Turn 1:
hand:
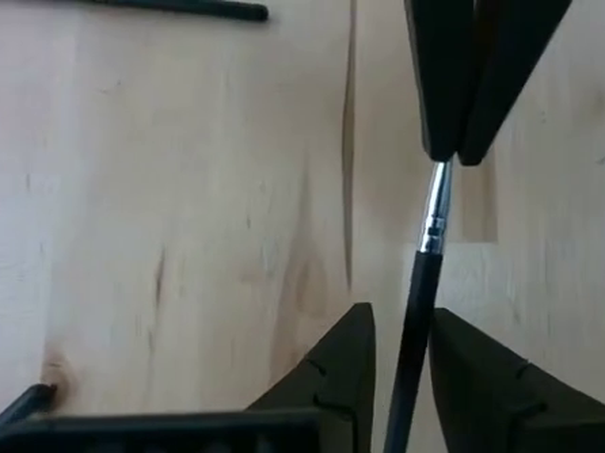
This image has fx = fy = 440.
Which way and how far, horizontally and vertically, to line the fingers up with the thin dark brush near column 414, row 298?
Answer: Right by 0.00 metres; up by 0.01 metres.
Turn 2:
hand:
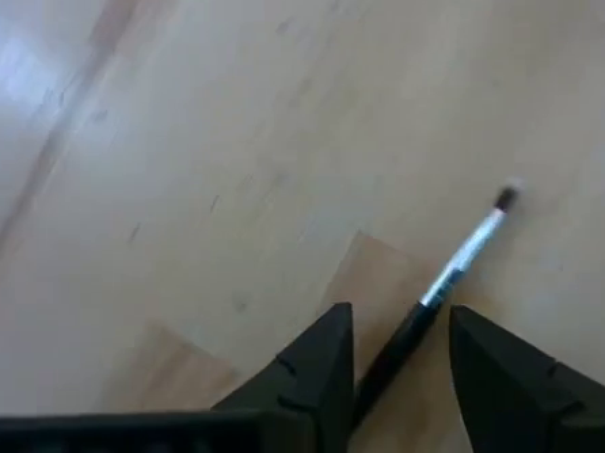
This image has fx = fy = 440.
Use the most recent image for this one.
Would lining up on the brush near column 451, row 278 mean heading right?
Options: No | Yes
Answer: Yes
